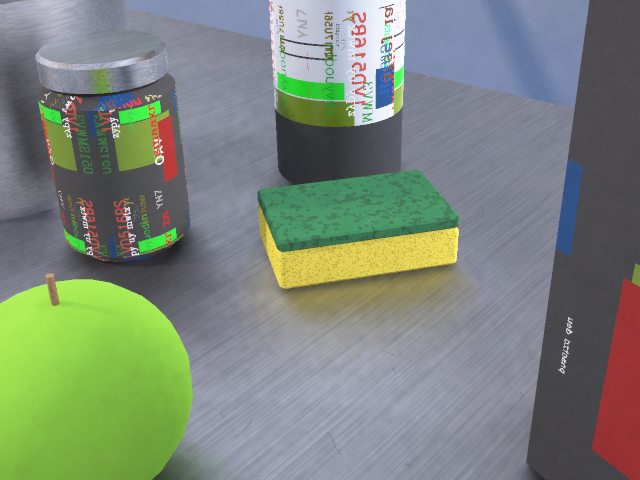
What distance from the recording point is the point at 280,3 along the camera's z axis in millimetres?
439

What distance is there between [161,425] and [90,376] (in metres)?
0.028

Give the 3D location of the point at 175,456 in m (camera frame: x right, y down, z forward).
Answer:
(-0.052, 0.077, 0.293)

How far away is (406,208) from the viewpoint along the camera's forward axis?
398 mm

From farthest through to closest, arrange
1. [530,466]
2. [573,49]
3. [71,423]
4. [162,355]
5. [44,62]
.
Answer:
1. [573,49]
2. [44,62]
3. [530,466]
4. [162,355]
5. [71,423]

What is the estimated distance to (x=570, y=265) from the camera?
239mm

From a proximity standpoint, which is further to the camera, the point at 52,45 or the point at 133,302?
the point at 52,45

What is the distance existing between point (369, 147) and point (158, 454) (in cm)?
25.6

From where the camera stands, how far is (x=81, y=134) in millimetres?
373

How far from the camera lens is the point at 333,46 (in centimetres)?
43.4

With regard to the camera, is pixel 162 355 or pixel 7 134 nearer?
pixel 162 355

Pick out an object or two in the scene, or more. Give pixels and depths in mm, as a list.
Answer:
- sponge [356, 228]: 381 mm

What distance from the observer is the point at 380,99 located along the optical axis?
1.498 feet

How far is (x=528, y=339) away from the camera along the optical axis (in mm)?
348

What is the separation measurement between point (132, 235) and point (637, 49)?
26.5 centimetres

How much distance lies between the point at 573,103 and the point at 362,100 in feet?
1.214

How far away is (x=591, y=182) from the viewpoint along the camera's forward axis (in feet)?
0.733

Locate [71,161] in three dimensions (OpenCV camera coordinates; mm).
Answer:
(-116, -37, 382)
